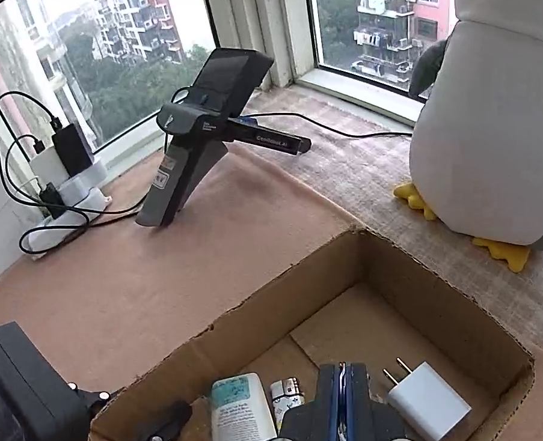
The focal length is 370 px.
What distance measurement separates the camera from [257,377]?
0.802 feet

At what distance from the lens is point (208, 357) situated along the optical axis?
248 millimetres

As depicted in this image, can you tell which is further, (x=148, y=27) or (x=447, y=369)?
(x=148, y=27)

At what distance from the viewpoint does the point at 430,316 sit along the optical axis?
0.24m

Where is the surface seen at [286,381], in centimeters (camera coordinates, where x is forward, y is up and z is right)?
(24.5, -11.4, 0.8)

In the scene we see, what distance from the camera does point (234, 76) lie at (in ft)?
1.23

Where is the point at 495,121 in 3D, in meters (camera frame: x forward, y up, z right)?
(0.236, 0.081, 0.162)

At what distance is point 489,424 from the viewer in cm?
16.9

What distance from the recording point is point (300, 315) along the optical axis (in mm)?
283

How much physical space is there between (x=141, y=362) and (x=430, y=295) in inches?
9.80

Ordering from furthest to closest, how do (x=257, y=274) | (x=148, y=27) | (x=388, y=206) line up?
(x=148, y=27)
(x=388, y=206)
(x=257, y=274)

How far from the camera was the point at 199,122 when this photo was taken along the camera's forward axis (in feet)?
1.17

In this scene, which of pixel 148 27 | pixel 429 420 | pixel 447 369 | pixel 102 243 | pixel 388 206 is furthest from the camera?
pixel 148 27

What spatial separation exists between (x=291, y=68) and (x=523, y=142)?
439 millimetres

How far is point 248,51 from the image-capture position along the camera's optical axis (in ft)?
1.22

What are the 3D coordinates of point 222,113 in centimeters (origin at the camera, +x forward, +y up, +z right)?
(37.2, 11.0, -5.3)

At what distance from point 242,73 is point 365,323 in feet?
0.90

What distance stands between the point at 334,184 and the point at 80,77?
41.2 centimetres

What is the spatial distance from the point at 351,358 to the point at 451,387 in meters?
0.08

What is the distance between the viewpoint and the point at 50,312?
37.3 centimetres

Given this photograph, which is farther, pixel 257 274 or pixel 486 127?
pixel 257 274

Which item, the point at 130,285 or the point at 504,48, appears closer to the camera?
the point at 504,48

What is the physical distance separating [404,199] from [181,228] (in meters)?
0.24
